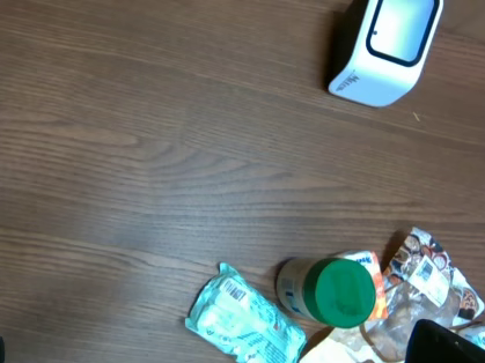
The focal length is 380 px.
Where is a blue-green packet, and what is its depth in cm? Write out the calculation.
Location: (235, 318)
Edges: (201, 291), (297, 361)
Apparent size = sqrt((297 - 201)^2 + (361 - 291)^2) = 119 px
Actual size: about 12.2 cm
Depth = focal length * actual size / apparent size = 380 * 12.2 / 119 = 39.0 cm
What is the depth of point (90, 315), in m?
0.384
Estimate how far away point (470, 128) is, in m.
0.515
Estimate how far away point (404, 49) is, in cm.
41.9
